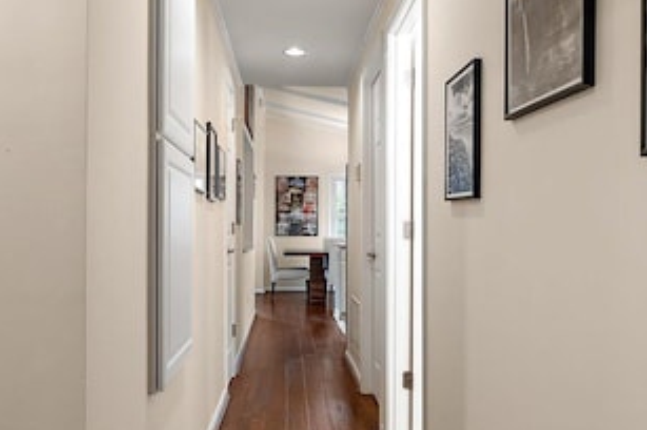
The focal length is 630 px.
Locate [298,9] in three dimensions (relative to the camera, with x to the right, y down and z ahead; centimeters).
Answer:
(-15, -119, 368)

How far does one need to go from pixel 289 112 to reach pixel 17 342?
9.80m

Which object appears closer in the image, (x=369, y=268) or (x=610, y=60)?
(x=610, y=60)

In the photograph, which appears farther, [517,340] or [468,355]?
[468,355]

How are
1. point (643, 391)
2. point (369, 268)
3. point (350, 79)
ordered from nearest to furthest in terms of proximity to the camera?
point (643, 391), point (369, 268), point (350, 79)

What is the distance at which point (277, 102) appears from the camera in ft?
34.0

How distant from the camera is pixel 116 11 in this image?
152 cm

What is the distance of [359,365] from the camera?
4.65m

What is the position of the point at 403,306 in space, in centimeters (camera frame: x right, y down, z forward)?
(43, 50, 341)

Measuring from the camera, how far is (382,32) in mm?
3517

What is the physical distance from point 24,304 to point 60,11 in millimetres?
613

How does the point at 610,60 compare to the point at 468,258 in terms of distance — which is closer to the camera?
the point at 610,60

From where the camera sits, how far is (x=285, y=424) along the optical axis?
143 inches

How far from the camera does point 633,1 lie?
1040 mm

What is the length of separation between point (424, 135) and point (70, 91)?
5.18 feet

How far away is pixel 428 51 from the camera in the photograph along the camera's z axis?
2.45 meters

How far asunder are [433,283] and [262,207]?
26.3ft

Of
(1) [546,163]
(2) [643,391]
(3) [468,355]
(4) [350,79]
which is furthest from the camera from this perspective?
(4) [350,79]

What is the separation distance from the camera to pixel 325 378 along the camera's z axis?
15.6 feet

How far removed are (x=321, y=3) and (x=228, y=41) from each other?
86 centimetres

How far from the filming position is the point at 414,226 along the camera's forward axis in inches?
134

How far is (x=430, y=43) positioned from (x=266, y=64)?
2.65m

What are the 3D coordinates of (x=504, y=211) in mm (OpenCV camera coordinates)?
(454, -7, 1610)
